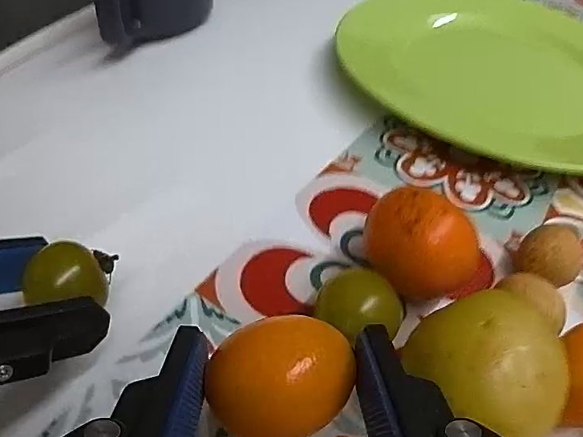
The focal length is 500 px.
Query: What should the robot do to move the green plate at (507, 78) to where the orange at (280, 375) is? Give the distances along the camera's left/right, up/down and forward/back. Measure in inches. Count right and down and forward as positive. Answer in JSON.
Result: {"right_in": -5.5, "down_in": 4.5, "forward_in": -6.8}
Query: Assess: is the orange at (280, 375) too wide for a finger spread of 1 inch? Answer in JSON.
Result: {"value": true}
